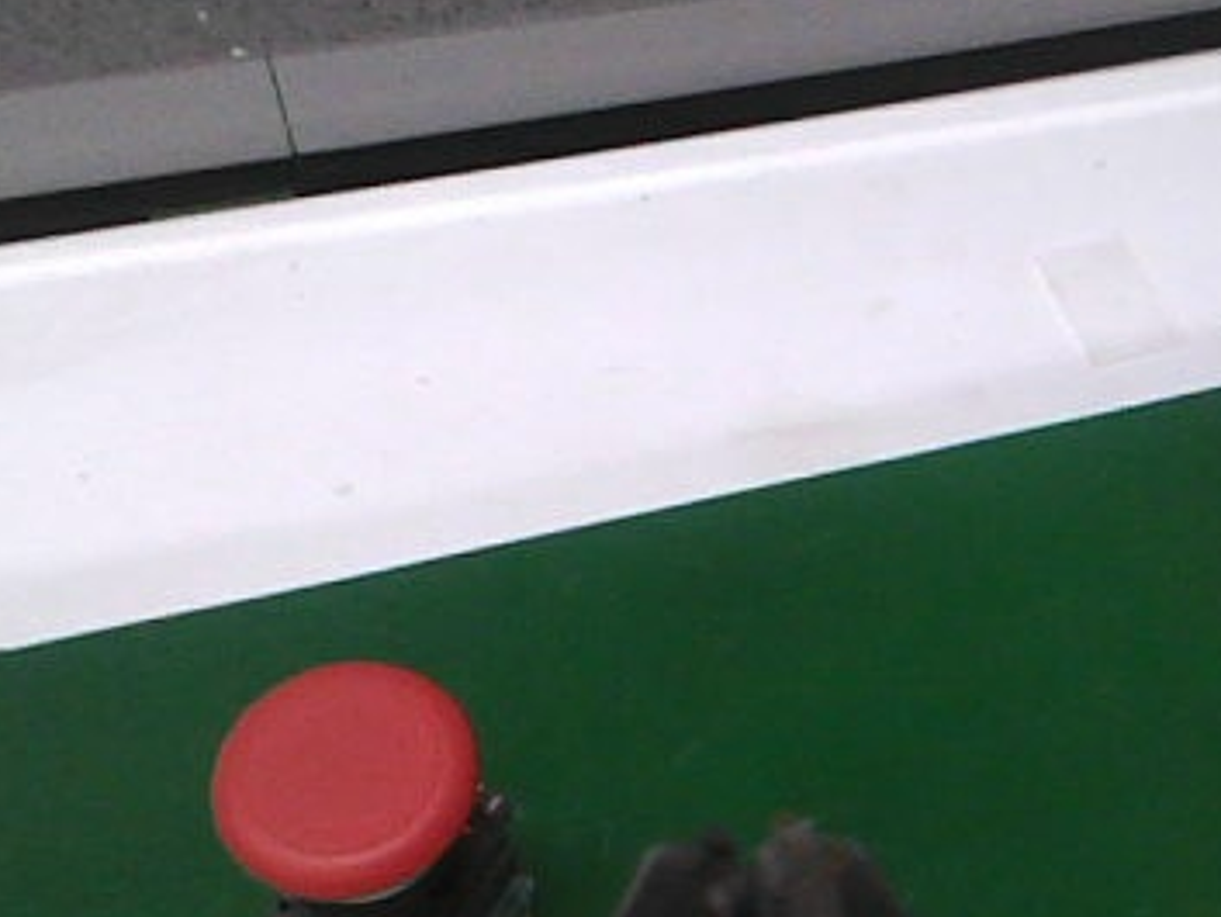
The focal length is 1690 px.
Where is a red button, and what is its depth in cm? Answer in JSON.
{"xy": [344, 783], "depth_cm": 24.6}
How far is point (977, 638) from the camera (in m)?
0.345
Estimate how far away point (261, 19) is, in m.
0.455
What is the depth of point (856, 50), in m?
0.529
